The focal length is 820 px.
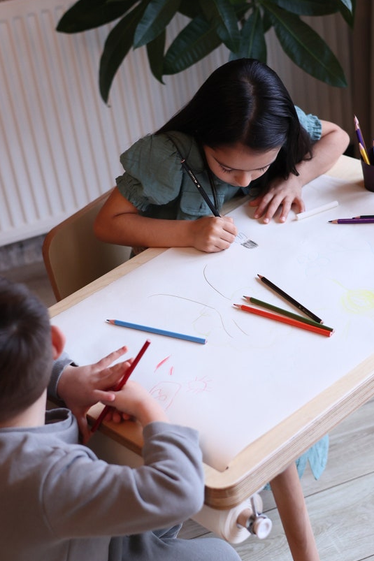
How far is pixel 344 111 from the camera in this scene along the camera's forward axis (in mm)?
2934

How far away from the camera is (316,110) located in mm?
2916

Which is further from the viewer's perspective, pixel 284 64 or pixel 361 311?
pixel 284 64

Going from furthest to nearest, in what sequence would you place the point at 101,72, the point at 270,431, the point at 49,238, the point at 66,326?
1. the point at 101,72
2. the point at 49,238
3. the point at 66,326
4. the point at 270,431

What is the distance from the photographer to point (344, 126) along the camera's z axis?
2989mm

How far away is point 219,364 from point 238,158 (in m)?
0.44

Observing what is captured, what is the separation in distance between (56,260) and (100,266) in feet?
0.38

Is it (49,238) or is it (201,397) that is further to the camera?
(49,238)

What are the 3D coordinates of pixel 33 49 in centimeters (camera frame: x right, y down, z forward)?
(-46, -69, 246)

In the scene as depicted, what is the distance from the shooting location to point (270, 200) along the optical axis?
1496mm

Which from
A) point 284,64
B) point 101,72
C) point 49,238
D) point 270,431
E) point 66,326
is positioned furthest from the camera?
point 284,64

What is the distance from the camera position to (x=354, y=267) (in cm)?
130

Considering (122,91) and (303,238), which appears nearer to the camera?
(303,238)

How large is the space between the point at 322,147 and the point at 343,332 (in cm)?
55

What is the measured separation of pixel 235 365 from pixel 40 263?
1.86m

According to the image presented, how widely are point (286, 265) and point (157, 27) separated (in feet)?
3.32

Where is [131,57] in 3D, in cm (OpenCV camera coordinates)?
(-17, -70, 256)

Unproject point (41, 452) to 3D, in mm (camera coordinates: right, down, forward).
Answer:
(-167, 198, 957)

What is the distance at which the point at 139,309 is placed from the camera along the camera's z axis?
50.8 inches

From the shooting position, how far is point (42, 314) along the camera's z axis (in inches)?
37.8

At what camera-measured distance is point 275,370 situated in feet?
3.69

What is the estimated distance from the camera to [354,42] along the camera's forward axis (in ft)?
9.13
